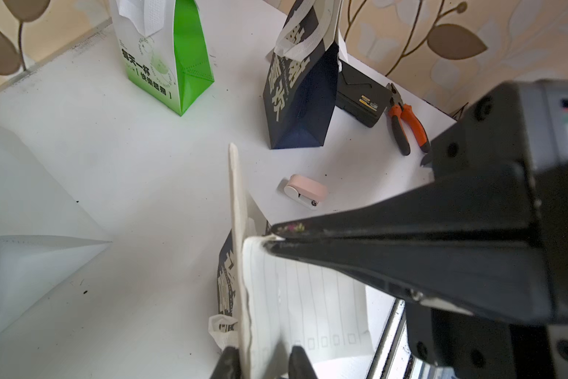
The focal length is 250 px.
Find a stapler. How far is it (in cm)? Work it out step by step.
Location: (305, 190)
Edges: (297, 202), (309, 178)
Apparent size = √((309 - 297)² + (202 - 178)²) = 27 px
Actual size ≈ 4.1 cm
Distance = focal length · actual size / apparent size = 250 · 4.1 / 27 = 38.0 cm
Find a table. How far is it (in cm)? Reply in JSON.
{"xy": [143, 171], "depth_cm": 38.7}
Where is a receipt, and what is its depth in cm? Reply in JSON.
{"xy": [311, 305], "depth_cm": 13.3}
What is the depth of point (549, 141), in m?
0.077
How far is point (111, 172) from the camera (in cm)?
37.9
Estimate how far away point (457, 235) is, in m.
0.085
